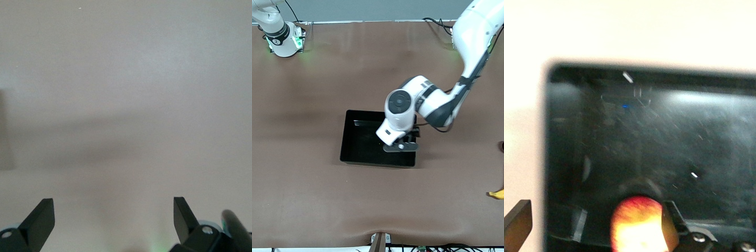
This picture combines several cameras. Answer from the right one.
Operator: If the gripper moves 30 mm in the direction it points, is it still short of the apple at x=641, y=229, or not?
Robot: yes
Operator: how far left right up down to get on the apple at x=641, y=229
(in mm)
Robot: right: 43 mm / down: 47 mm
